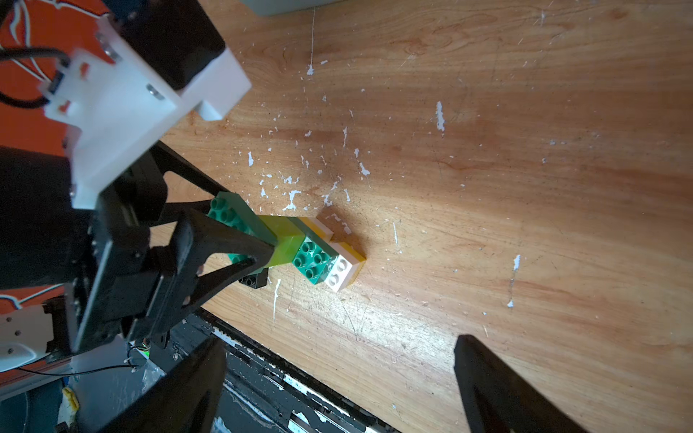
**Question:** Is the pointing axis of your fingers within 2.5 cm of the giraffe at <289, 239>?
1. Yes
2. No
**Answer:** 2

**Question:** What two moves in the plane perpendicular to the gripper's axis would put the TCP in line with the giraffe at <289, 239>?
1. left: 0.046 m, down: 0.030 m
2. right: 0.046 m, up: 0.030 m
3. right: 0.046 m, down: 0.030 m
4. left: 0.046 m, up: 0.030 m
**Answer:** 1

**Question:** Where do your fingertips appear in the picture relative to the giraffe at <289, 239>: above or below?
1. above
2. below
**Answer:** 2

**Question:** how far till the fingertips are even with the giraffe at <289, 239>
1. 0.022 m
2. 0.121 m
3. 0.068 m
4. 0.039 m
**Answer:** 2

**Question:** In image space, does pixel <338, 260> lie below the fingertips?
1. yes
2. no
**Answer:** 2

